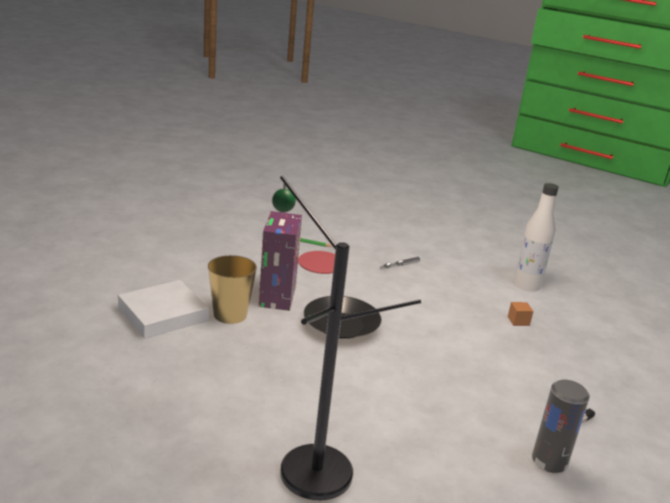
**Question:** How much farther away does the coaster at (317,261) sit than point (149,322) in feet? Tell me briefly.
**Answer:** 1.0 ft more distance.

**Question:** How big is the depth gap between the cup at (231,289) and point (336,459) in feet? Tell me briefly.
**Answer:** Roughly 0.9 ft farther from the camera.

**Question:** What's the distance from my viewpoint to the box at (280,260) in feet? Tell me briefly.
**Answer:** 4.4 ft or so.

**Question:** At what distance from the camera does point (403,262) appear in feet? Tell me briefly.
**Answer:** Estimated at 5.2 ft.

